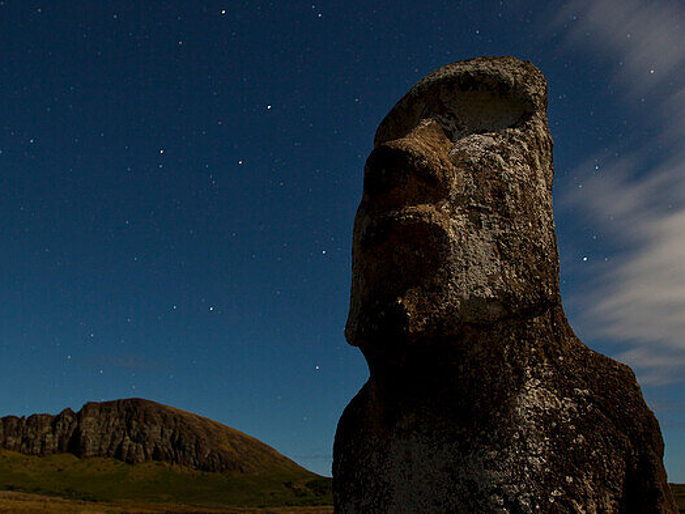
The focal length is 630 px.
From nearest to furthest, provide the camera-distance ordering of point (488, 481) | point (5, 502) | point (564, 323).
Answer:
point (488, 481), point (564, 323), point (5, 502)

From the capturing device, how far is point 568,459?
8.05 feet

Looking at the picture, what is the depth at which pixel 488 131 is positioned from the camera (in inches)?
122

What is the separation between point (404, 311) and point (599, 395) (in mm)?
982

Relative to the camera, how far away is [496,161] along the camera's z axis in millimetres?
2834

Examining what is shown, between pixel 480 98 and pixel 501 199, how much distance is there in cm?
71

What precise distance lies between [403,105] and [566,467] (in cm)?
202

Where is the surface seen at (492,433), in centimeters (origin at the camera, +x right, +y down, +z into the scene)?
(60, 70, 246)

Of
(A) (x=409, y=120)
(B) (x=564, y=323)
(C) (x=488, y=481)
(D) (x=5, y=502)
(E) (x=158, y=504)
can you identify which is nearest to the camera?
(C) (x=488, y=481)

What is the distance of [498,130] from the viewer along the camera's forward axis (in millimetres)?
3102

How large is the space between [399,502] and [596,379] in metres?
1.02

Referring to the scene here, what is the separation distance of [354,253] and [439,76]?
114 centimetres

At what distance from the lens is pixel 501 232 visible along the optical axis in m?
2.68

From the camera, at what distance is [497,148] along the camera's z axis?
2.90 meters

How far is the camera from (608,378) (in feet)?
9.11

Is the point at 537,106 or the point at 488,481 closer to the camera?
the point at 488,481

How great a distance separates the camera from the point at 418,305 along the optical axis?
2459mm

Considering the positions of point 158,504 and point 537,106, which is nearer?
point 537,106

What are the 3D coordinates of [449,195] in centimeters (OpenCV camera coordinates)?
(46, -26, 266)

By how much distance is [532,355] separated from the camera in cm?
264

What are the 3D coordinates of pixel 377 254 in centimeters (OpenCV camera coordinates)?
(15, -1, 262)

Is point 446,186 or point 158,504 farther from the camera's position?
point 158,504

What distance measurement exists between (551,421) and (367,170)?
1281 millimetres
